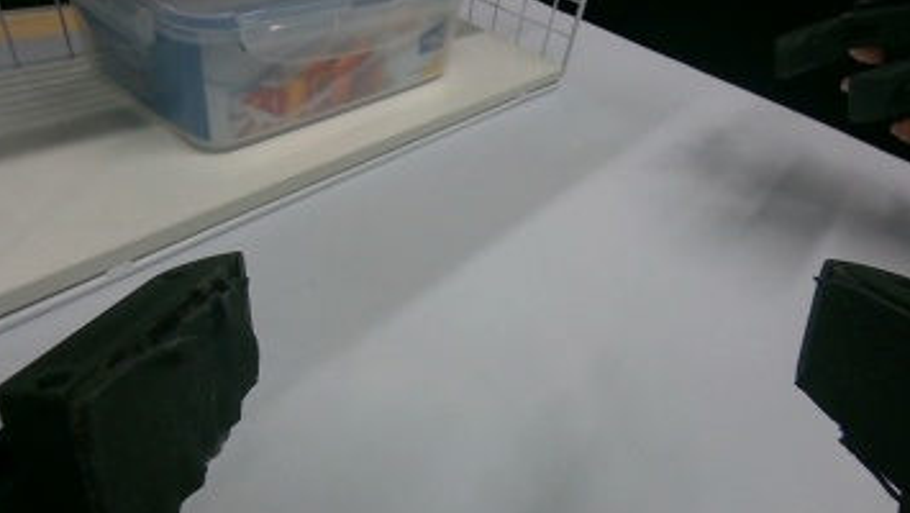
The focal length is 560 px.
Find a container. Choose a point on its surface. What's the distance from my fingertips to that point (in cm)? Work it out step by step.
Where the fingertips would meet: pixel (521, 293), depth ≈ 11.4 cm
Container: pixel (262, 37), depth ≈ 24.0 cm
Forward = object depth − fingertip depth = 24.0 − 11.4 = 12.6 cm
Right of the fingertips ≈ -10.1 cm
Down from the fingertips ≈ -10.3 cm
Total distance = √(forward² + right² + down²) = √(12.6² + (-10.1)² + (-10.3)²) = 19.2 cm
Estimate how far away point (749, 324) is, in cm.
26.7
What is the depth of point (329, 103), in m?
0.302
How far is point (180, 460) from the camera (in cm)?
6.8
